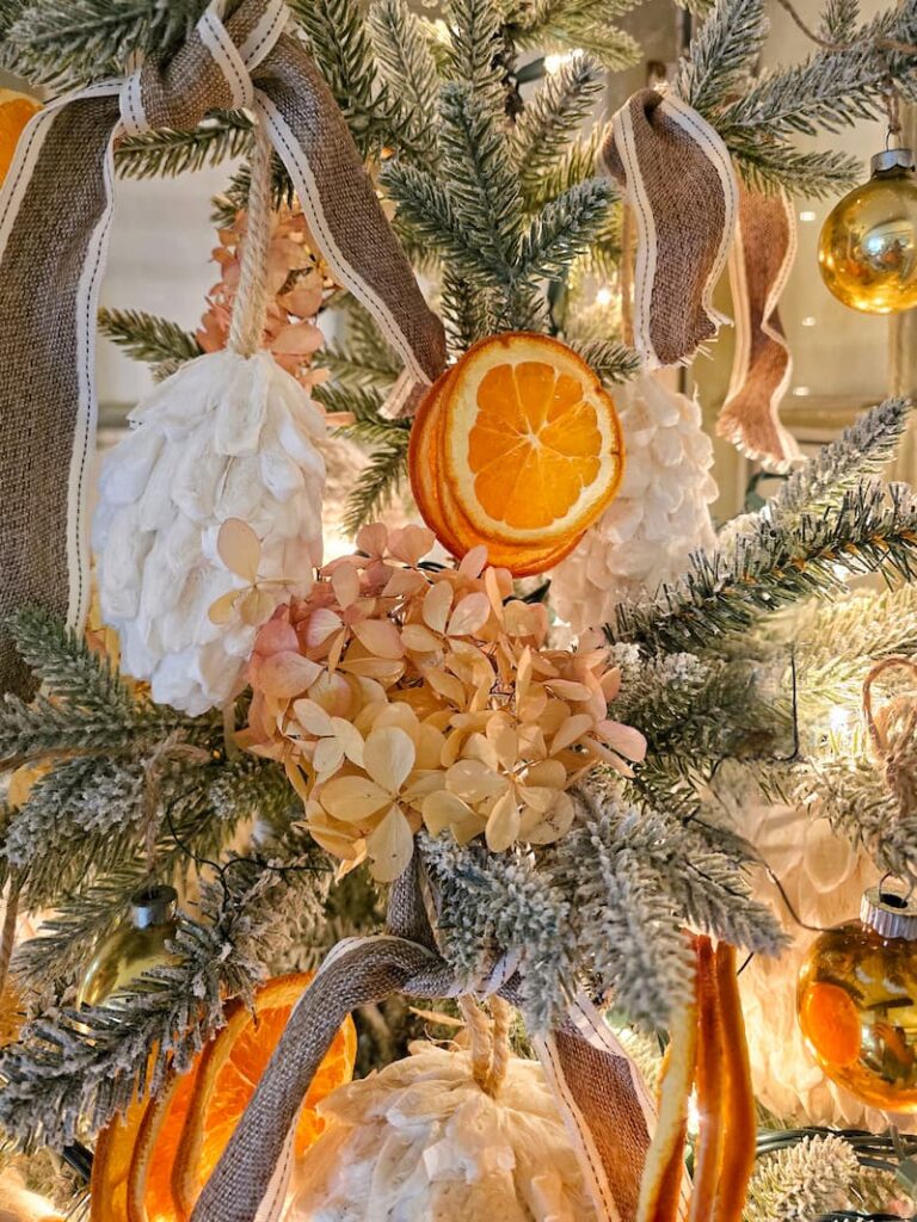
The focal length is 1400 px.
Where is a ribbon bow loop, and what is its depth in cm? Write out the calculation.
Position in the image: (672, 221)
Edge pixels: (665, 94), (682, 363)
Size in the image = sqrt((682 - 665)^2 + (363 - 94)^2) = 270 px
Physical size ≈ 8.6 cm
Distance from the camera = focal length * physical size / size in the image = 1400 * 8.6 / 270 = 44.6 cm
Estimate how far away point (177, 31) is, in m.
0.399
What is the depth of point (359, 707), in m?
0.381
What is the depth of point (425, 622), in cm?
38.7
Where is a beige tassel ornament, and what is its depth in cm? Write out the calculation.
Position in the image: (211, 504)
Edge pixels: (172, 704), (260, 128)
Size in the image = sqrt((260 - 172)^2 + (704 - 128)^2) = 583 px
Physical size ≈ 16.6 cm
Distance from the camera = focal length * physical size / size in the image = 1400 * 16.6 / 583 = 39.9 cm
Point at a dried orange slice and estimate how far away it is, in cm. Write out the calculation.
Position in the image: (241, 1080)
Edge pixels: (172, 1190), (309, 975)
Size in the image = sqrt((309 - 172)^2 + (1190 - 975)^2) = 255 px
Physical size ≈ 7.8 cm
Distance from the camera = focal length * physical size / size in the image = 1400 * 7.8 / 255 = 42.8 cm
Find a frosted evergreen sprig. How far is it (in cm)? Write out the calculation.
Position in the image: (502, 920)
Edge pixels: (423, 832), (562, 1006)
Size in the image = sqrt((562 - 423)^2 + (1006 - 832)^2) = 223 px
Physical size ≈ 5.6 cm
Distance from the camera = focal length * physical size / size in the image = 1400 * 5.6 / 223 = 35.2 cm
